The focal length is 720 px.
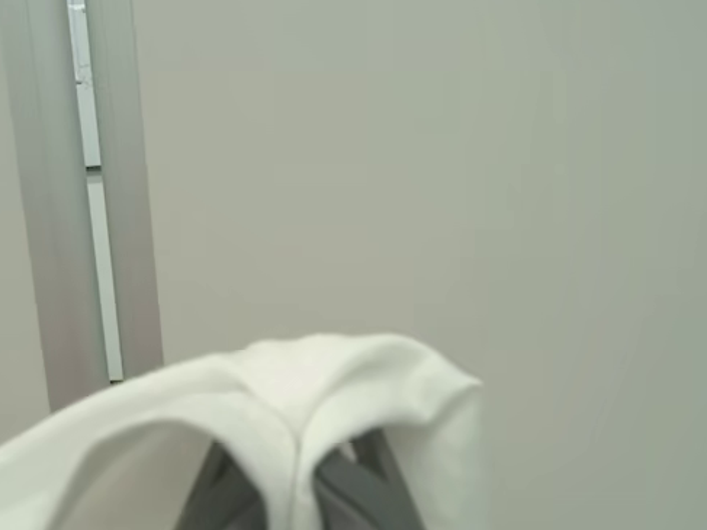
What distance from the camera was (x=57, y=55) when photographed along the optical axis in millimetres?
363

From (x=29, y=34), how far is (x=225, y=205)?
0.447 feet

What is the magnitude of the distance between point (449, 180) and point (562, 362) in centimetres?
10.8

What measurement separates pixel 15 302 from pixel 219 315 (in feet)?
0.379

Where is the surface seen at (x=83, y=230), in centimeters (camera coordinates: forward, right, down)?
(36.8, -14.3, -1.8)

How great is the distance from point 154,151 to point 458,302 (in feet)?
0.571

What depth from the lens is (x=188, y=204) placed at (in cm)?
36.8

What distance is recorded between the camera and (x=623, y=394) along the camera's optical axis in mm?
370

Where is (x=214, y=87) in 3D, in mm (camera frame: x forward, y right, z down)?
(363, -71, -90)

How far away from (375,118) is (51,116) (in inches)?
6.62

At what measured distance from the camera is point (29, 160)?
0.365 meters

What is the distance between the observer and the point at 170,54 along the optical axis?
362 millimetres

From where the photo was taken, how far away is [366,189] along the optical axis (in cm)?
36.5

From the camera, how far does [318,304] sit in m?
0.373

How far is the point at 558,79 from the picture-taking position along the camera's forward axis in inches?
14.01

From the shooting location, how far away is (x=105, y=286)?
373mm

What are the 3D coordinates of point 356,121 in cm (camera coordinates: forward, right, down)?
(36.2, 0.1, -7.1)

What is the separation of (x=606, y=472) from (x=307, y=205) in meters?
0.206
